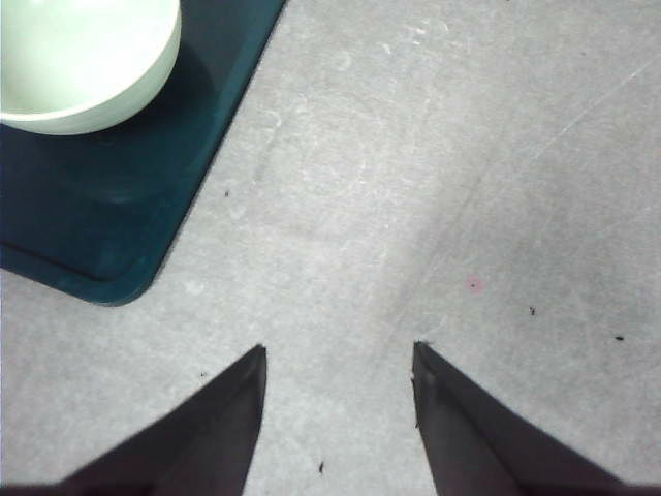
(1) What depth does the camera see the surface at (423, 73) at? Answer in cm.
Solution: 31.1
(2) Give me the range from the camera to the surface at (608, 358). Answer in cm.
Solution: 27.3
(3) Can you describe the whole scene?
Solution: The view looks down on a grey surface with scuffs and small dark specks. A dark tray holding a pale bowl is partly visible in the upper left corner. Two blurry black gripper fingers stick up from the bottom, with nothing held between them.
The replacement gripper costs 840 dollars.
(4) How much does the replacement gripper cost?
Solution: It costs 840 dollars.
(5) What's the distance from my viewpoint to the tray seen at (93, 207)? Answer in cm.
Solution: 27.5
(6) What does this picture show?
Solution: A pale green bowl sits on a dark tray on a worn grey surface, with two dark gripper fingers reaching in from the bottom edge.
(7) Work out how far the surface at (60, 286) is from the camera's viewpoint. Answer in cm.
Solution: 25.9
